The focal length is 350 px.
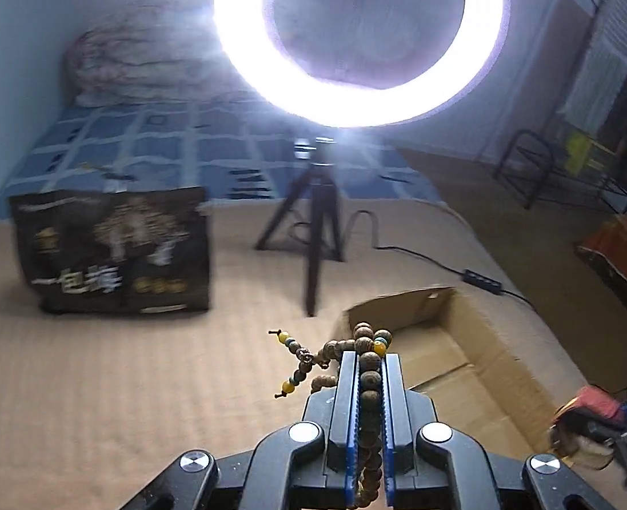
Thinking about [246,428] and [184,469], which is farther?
[246,428]

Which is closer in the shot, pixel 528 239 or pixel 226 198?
pixel 226 198

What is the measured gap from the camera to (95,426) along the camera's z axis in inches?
10.07

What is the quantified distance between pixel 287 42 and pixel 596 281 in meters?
1.698

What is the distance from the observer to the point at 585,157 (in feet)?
5.240

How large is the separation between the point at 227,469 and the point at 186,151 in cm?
73.2

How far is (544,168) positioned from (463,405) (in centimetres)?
167.5

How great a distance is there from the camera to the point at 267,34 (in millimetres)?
263

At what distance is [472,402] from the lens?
1.128 feet

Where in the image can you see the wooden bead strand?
[370,371]

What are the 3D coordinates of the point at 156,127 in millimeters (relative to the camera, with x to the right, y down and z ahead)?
(-395, -314, 773)

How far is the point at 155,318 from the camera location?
367mm

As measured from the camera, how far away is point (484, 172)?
1916 mm

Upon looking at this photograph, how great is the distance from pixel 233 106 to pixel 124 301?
78.7 cm

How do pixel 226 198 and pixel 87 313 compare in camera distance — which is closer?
pixel 87 313

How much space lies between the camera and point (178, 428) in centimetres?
27.9

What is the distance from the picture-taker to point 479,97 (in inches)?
68.11

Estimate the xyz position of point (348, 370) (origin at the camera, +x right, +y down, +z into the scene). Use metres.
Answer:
(0.010, 0.036, 0.105)
